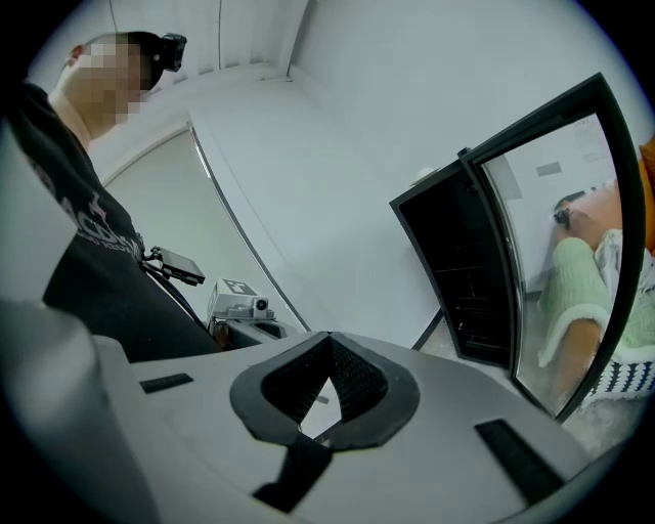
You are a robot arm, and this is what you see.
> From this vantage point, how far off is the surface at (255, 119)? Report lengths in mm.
885 mm
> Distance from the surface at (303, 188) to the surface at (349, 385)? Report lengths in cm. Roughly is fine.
97 cm
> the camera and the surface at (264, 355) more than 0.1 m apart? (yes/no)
no
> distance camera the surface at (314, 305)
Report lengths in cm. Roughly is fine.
82 cm
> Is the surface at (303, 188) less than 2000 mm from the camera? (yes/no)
yes
